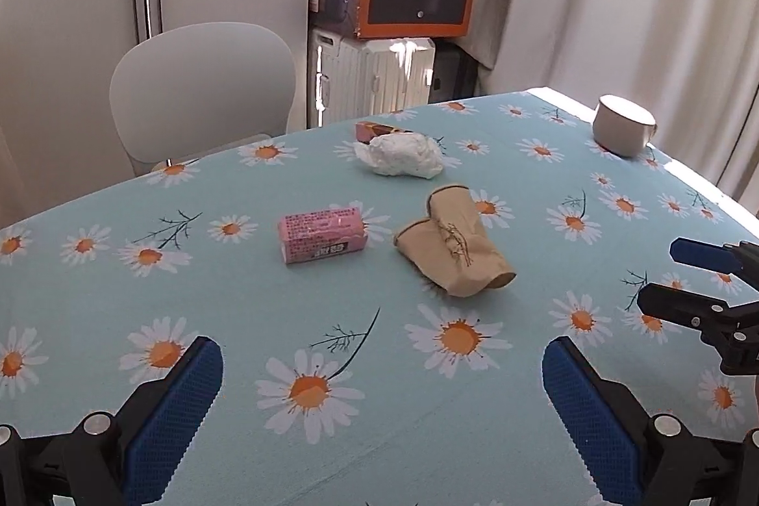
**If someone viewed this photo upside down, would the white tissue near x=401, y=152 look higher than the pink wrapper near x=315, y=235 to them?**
no

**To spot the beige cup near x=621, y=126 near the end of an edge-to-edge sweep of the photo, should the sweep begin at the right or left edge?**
left

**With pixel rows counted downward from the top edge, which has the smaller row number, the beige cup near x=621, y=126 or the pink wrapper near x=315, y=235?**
the beige cup

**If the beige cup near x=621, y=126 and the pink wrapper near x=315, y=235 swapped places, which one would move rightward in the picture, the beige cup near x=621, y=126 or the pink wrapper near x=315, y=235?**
the pink wrapper

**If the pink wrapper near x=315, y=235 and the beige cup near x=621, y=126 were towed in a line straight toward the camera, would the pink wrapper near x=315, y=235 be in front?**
yes

